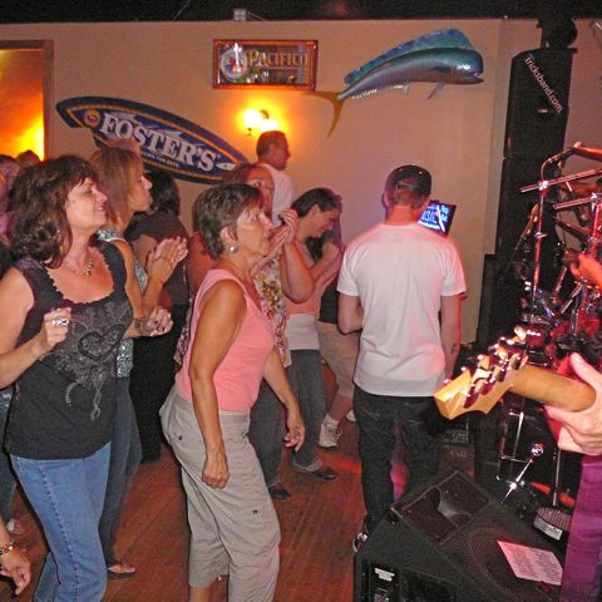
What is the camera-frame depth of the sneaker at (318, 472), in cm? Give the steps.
Edges: (295, 465), (335, 479)
Real size across the line of sight ≈ 24.1 cm
Size in pixels = √((335 - 295)² + (479 - 465)²) = 42 px
Focal length ≈ 810 px
Depth = focal length × real size / size in pixels = 810 × 24.1 / 42 = 464.8 cm
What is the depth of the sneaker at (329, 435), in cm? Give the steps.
Edges: (328, 419), (328, 449)
Real size across the line of sight ≈ 19.0 cm
Size in pixels = 449 - 419 = 30 px
Depth = focal length × real size / size in pixels = 810 × 19.0 / 30 = 513.0 cm
